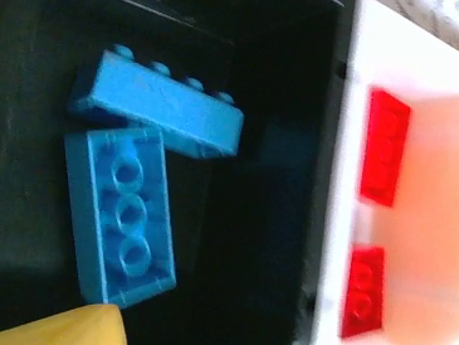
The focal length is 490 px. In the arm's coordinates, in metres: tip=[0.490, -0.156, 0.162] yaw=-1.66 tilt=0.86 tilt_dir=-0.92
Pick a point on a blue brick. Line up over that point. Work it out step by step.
Blue brick: pixel (117, 168)
Where the gripper would land: (103, 260)
Gap right in the image ≈ 0.005 m
Gap up in the image ≈ 0.034 m
Image right, in the arm's axes = (cos(yaw), sin(yaw)) = (cos(-1.66), sin(-1.66)) = (-0.089, -0.996)
Image up, in the arm's axes = (-sin(yaw), cos(yaw)) = (0.996, -0.089)
Move = gap right × image right + gap up × image up = 0.005 × (-0.089, -0.996) + 0.034 × (0.996, -0.089) = (0.033, -0.008) m
Goal = tip + move = (0.490, -0.156) + (0.033, -0.008) = (0.523, -0.164) m
Distance to move = √(0.033² + (-0.008)²) = 0.034 m
Lined up before the move (within 0.02 m)? 0.034 ≥ 0.02, so no
